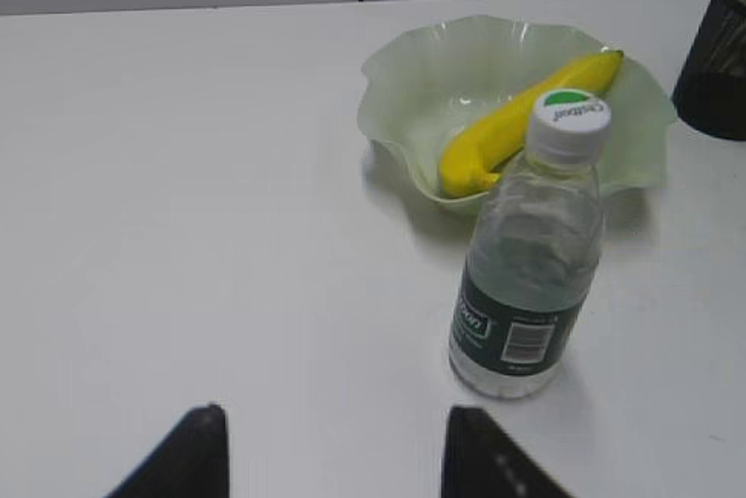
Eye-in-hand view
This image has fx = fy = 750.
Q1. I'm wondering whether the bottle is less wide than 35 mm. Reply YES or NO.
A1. NO.

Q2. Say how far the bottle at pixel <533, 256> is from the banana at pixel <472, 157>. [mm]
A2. Approx. 157 mm.

